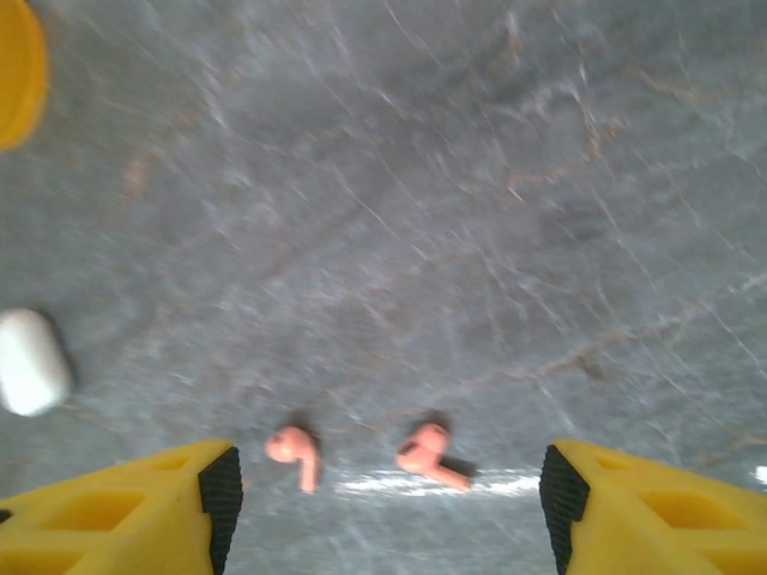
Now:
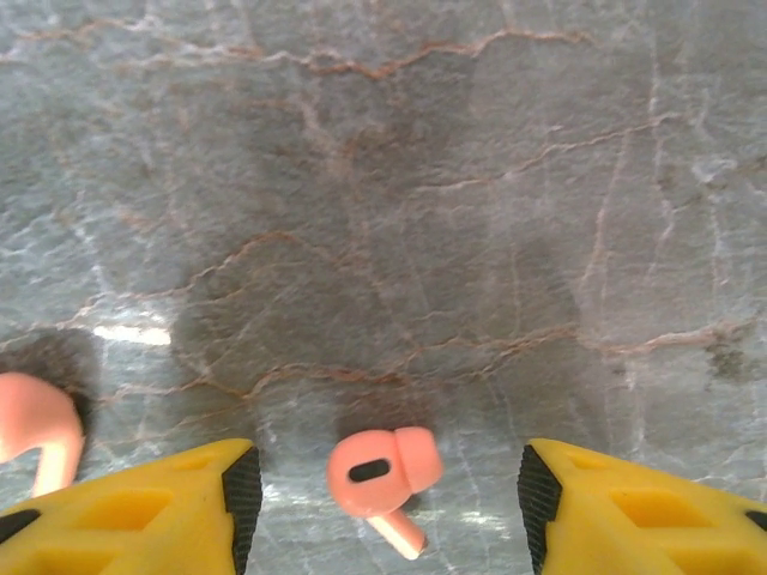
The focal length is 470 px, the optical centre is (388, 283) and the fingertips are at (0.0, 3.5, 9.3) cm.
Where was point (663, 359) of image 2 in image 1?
[557, 376]
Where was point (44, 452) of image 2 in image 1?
[303, 459]
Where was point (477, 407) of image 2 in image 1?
[474, 418]
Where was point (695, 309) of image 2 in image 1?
[558, 347]
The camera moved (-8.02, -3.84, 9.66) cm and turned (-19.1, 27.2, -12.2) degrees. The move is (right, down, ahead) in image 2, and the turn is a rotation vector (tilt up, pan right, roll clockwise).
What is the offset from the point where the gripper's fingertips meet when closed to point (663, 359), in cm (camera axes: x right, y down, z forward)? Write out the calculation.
In image 1: (557, 376)
Lens distortion: small
Corrected for the turn = (557, 376) rotated by (19.1, -27.2, 12.2) degrees = (320, 223)
Shift in x = 320 - 663 = -343 px
Pixels from centre = 320 - 388 = -68 px
Depth = (focal length × move right - pixels from centre × move ahead) / shift = (470 × (-8.02) - (-68) × 9.66) / (-343) = (-3769.4 - (-656.88)) / (-343) = -3112.52 / (-343) = 9.1 cm
Right of the camera = (x - centre x) × depth / focal length = (663 - 388) × 9.1 / 470 = 5.3 cm
Down from the camera = (y - centre y) × depth / focal length = (359 - 283) × 9.1 / 470 = 1.5 cm
From the fingertips = (right, down, depth) - fingertips = (5.3, 1.5, 9.1) - (0.0, 3.5, 9.3) = (5.3, -2.0, -0.2) cm
Would closing now pinch that exact spot? no
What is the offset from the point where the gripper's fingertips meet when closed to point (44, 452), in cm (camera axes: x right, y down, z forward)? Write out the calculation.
In image 1: (303, 459)
Lens distortion: small
Corrected for the turn = (303, 459) rotated by (19.1, -27.2, 12.2) degrees = (16, 262)
Shift in y = 262 - 452 = -190 px
Pixels from centre = 262 - 283 = -21 px
Depth = (focal length × move down - pixels from centre × move ahead) / shift = (470 × (-3.84) - (-21) × 9.66) / (-190) = (-1804.8 - (-202.86)) / (-190) = -1601.94 / (-190) = 8.4 cm
Right of the camera = (x - centre x) × depth / focal length = (44 - 388) × 8.4 / 470 = -6.1 cm
Down from the camera = (y - centre y) × depth / focal length = (452 - 283) × 8.4 / 470 = 3.0 cm
From the fingertips = (right, down, depth) - fingertips = (-6.1, 3.0, 8.4) - (0.0, 3.5, 9.3) = (-6.1, -0.5, -0.9) cm
Would closing now pinch that exact spot? no
